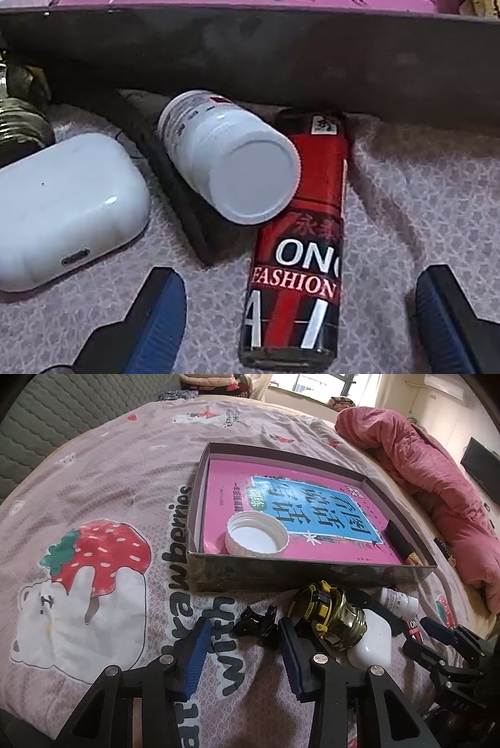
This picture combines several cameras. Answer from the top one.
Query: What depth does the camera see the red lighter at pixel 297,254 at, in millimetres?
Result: Roughly 127mm.
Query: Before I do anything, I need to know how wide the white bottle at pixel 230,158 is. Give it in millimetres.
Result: That'd be about 25mm.
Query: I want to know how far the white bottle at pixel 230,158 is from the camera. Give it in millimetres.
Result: It's 126mm away.
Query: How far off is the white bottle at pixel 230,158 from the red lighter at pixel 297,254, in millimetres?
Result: About 29mm, straight-line.
